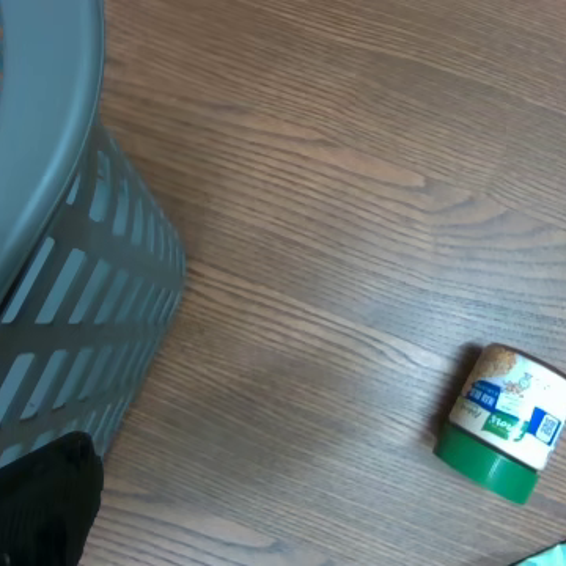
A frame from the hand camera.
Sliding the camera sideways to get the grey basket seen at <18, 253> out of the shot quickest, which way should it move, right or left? Right.
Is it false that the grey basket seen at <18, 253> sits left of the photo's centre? No.
